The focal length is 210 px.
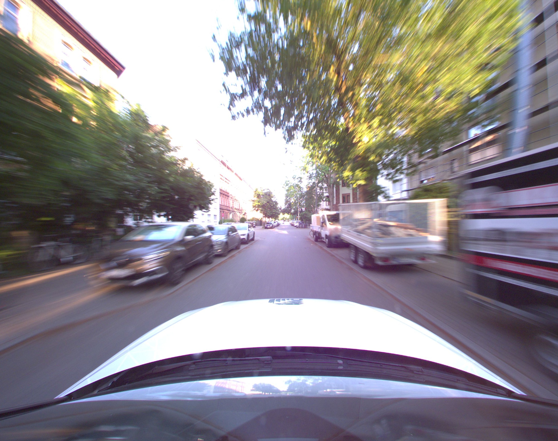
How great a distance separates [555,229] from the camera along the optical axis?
2.10 meters

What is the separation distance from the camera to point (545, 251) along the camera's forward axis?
218 cm

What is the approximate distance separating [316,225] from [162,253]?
37.2 feet

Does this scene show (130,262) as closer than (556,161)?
No

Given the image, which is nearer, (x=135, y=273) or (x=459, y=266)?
(x=459, y=266)

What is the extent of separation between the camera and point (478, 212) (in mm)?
2863

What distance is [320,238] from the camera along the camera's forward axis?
15.8m

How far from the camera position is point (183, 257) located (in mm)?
5647

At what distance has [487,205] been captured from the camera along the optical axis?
278 centimetres

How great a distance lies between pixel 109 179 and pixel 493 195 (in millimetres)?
11358

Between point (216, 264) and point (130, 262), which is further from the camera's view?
point (216, 264)

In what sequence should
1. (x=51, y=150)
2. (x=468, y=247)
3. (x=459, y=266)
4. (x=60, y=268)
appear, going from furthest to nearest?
(x=60, y=268) > (x=51, y=150) > (x=459, y=266) > (x=468, y=247)

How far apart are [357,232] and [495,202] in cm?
416

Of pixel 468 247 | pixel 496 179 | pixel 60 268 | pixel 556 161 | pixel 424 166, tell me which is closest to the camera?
pixel 556 161

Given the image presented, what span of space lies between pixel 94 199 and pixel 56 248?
193 centimetres

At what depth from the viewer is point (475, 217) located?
298 cm

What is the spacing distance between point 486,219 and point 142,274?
6257 millimetres

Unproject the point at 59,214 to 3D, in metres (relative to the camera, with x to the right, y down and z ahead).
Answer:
(-8.01, -0.17, 7.48)

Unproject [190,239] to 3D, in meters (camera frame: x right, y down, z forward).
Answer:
(-2.62, 0.56, 5.92)

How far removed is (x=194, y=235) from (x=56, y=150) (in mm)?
3507

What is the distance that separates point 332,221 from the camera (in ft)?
44.1

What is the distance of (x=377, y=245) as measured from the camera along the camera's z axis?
18.5ft

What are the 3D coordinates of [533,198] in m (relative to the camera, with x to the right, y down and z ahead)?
(2.73, -0.23, 2.28)
